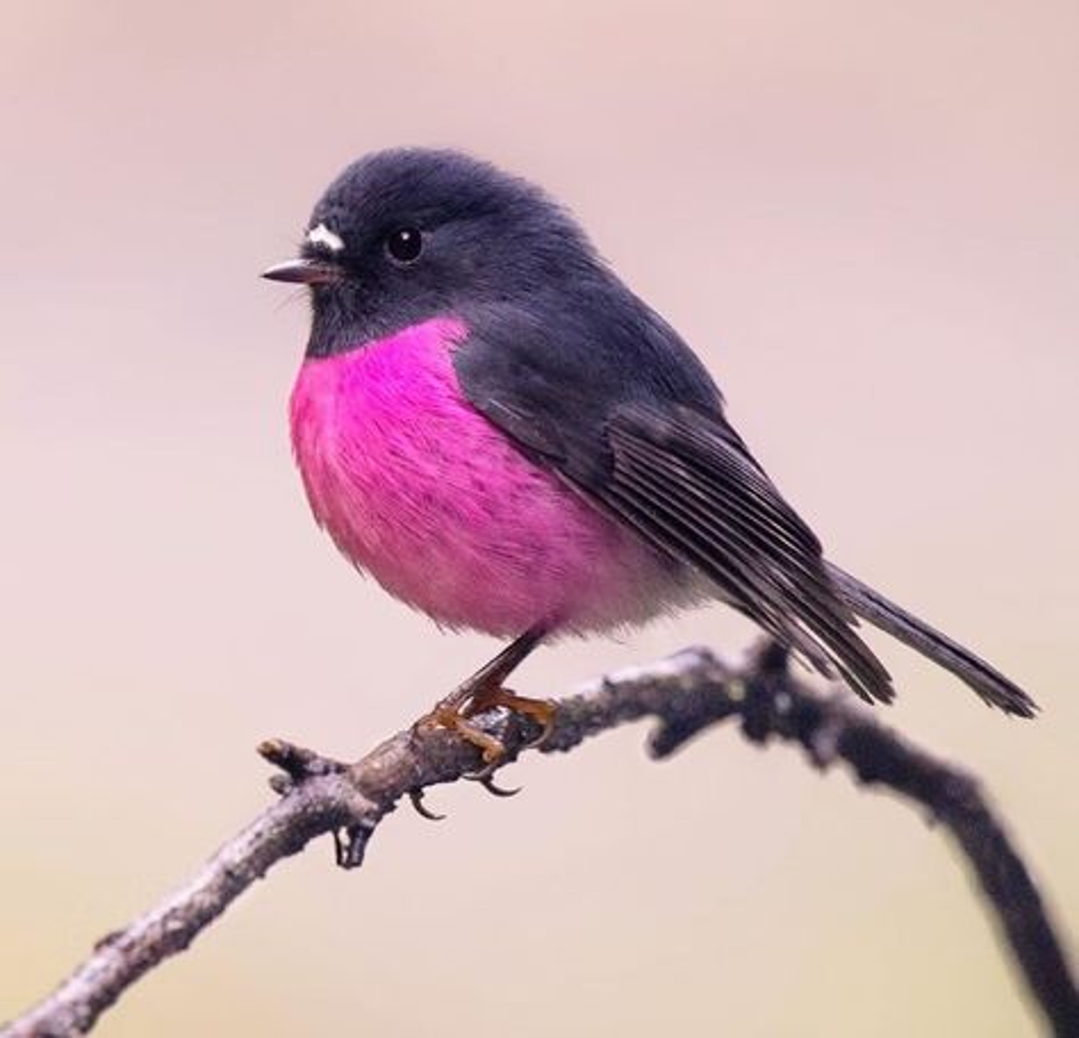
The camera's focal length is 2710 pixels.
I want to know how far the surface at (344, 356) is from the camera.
About 359 mm
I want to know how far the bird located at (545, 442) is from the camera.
About 352 mm
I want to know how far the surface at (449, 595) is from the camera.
About 343 mm
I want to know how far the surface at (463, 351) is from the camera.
About 359 mm
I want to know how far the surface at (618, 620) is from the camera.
About 359 mm
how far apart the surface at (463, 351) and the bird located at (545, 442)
About 18 mm
